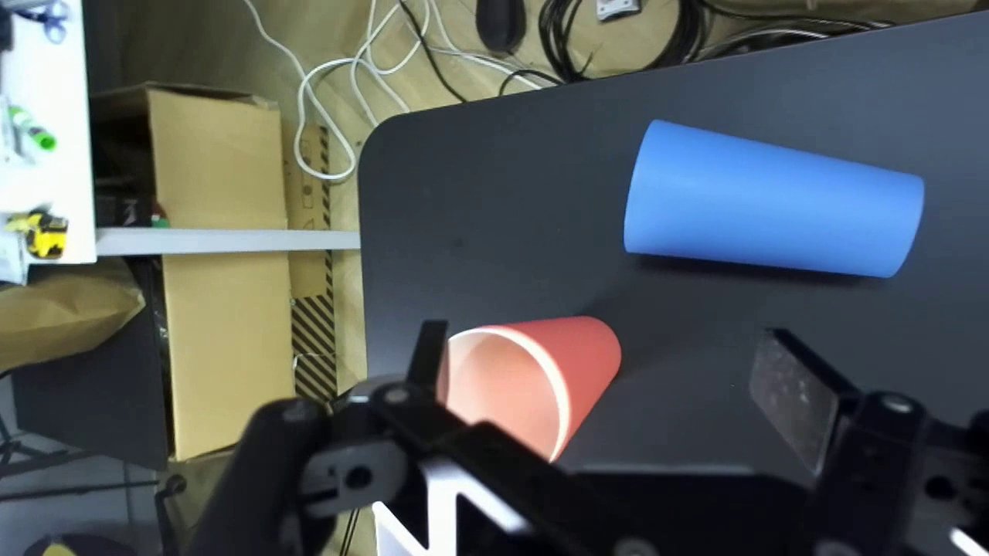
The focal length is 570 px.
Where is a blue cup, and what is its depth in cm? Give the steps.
Position in the image: (773, 201)
Endpoints: (761, 266), (787, 148)
Span in the image = sqrt((787 - 761)**2 + (266 - 148)**2) = 121 px
True span ~ 7.1 cm
Distance = focal length * true span / span in the image = 570 * 7.1 / 121 = 33.4 cm
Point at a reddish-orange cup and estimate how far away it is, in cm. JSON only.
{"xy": [583, 355], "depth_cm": 35.0}
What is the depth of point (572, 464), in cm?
47.0
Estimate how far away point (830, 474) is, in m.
0.087
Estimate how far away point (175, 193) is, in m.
1.171
